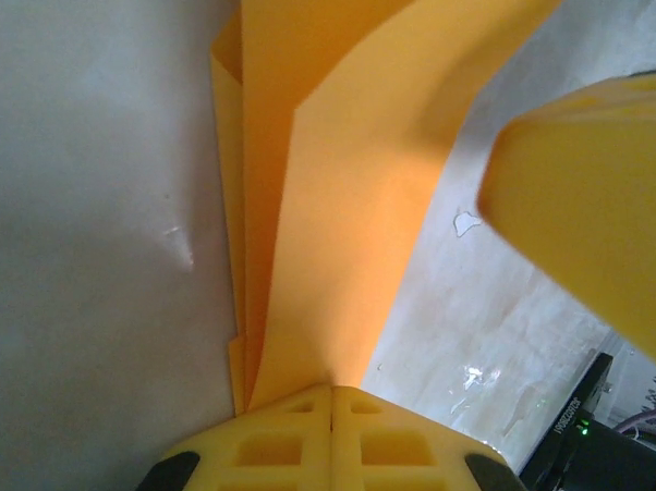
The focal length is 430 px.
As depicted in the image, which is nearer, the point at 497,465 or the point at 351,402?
the point at 497,465

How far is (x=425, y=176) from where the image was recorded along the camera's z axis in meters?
0.088

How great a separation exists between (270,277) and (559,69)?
0.117m

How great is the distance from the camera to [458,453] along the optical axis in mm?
64

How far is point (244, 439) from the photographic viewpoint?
0.070m

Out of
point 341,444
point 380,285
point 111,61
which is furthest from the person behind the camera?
point 380,285

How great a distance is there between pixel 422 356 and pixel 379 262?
0.161 ft

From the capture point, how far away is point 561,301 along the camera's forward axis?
8.63 inches

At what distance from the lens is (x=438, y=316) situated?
122mm

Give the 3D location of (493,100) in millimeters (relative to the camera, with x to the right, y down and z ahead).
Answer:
(41, -36, 106)

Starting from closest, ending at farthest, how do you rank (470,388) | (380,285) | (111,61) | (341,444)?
(111,61), (341,444), (380,285), (470,388)

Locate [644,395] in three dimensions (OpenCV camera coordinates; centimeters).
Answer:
(44.4, 21.1, 59.2)

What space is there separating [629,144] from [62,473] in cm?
8.1

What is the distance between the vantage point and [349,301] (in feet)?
0.271

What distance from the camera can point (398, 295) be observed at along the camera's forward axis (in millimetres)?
103

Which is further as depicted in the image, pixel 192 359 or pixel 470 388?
pixel 470 388

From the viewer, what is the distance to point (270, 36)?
0.052 meters

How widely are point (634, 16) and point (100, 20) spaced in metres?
0.194

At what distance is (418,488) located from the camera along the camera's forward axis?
0.059 m

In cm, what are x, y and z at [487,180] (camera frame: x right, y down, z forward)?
(2.3, -0.9, 6.1)

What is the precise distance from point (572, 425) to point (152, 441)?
362 millimetres

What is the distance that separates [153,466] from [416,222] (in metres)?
0.067

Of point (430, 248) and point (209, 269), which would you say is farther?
point (430, 248)
